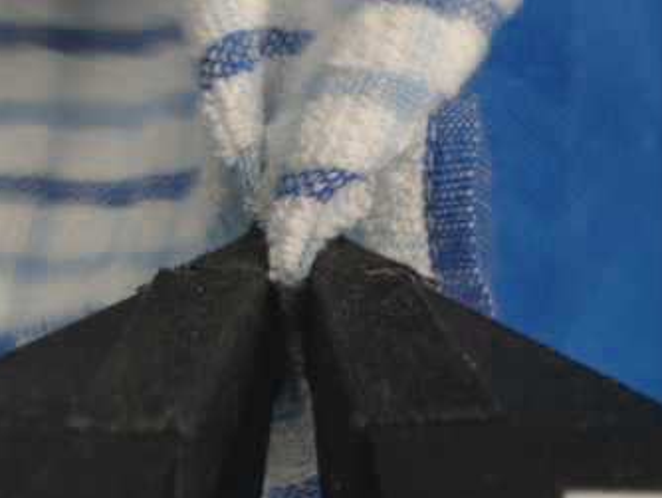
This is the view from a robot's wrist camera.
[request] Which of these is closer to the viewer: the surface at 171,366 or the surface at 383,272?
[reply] surface at 171,366
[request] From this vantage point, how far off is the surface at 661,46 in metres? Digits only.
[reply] 0.240
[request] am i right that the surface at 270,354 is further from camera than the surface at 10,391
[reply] Yes.
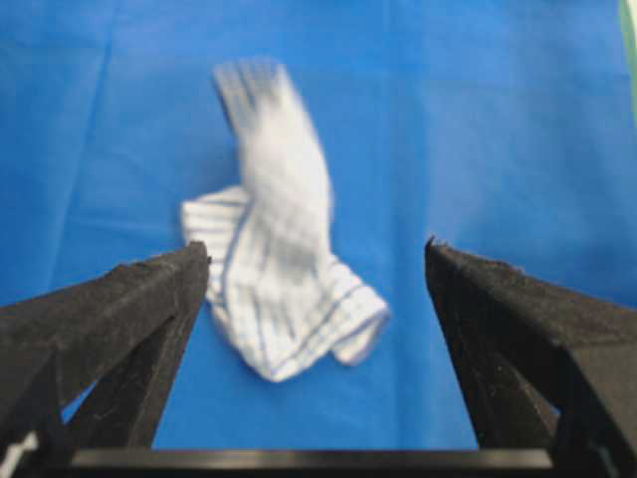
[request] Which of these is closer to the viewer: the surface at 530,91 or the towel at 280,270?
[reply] towel at 280,270
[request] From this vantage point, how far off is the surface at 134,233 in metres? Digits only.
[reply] 0.539
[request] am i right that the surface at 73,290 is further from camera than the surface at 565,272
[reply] No.
